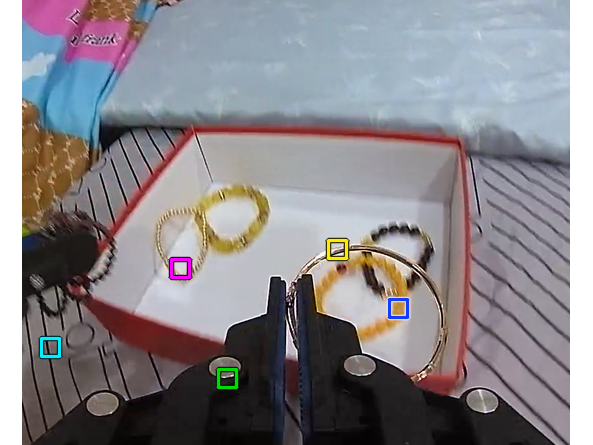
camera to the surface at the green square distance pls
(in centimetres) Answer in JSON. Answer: {"answer_cm": 7.6}
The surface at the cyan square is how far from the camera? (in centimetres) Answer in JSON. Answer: {"answer_cm": 26.2}
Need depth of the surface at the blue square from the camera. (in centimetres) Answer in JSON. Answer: {"answer_cm": 24.8}
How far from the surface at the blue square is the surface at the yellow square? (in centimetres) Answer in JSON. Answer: {"answer_cm": 6.7}
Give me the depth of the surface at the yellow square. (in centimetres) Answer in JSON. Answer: {"answer_cm": 29.0}
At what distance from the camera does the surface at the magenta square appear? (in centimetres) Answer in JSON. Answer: {"answer_cm": 30.6}
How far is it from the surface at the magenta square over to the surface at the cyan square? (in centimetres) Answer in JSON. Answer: {"answer_cm": 13.2}
